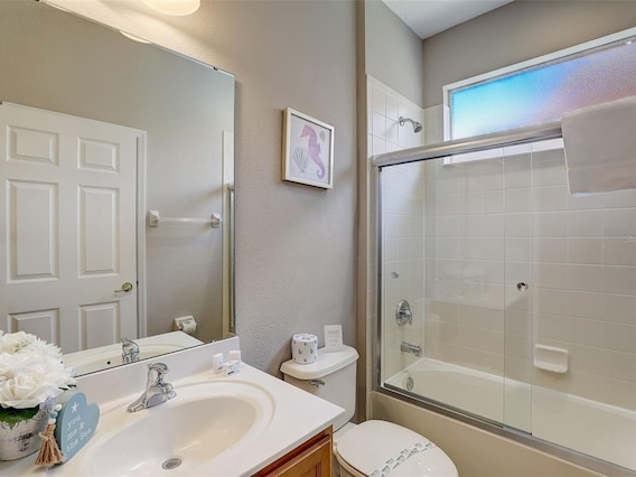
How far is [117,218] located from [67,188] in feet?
0.47

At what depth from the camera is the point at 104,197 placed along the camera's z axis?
37.8 inches

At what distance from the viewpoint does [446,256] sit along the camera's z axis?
84.4 inches

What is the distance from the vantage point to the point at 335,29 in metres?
1.74

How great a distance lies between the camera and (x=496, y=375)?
6.55 feet

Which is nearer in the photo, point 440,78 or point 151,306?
point 151,306

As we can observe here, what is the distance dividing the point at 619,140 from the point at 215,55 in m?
1.52

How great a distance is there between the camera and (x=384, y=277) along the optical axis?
1.97 m

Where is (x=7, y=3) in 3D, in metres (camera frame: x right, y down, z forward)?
(-0.78, -0.59, 0.82)

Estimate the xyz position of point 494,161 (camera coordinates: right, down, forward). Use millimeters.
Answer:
(1031, -449, 2000)

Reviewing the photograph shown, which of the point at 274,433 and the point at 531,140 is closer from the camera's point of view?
the point at 274,433

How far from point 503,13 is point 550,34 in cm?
33

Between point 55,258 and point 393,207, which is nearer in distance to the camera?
point 55,258

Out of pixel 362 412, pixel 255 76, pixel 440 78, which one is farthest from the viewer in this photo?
pixel 440 78

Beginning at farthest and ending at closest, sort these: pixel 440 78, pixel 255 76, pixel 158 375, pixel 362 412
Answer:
1. pixel 440 78
2. pixel 362 412
3. pixel 255 76
4. pixel 158 375

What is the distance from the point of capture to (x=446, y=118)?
2417 mm

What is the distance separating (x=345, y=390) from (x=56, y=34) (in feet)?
5.39

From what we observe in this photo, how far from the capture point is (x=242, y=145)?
129 centimetres

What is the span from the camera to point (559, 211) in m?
1.91

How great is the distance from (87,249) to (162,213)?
9.4 inches

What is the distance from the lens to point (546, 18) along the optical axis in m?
2.02

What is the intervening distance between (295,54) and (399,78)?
3.09ft

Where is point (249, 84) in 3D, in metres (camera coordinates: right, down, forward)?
(-0.27, -0.61, 1.32)
